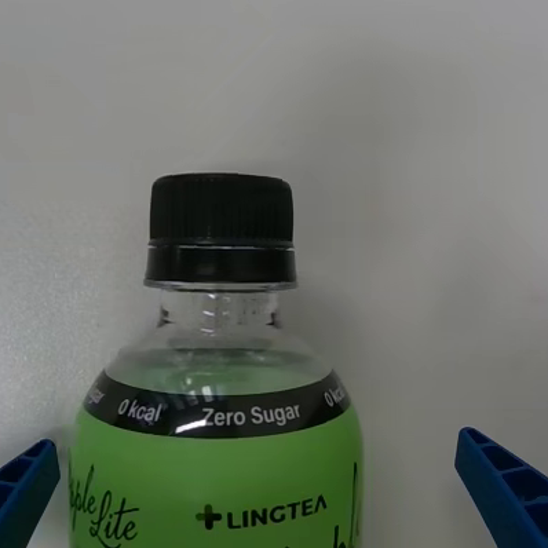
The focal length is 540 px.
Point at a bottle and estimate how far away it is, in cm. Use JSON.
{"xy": [219, 540], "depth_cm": 8.9}
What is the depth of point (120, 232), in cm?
14.4
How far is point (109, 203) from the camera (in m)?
0.14
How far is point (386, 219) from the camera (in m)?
0.16
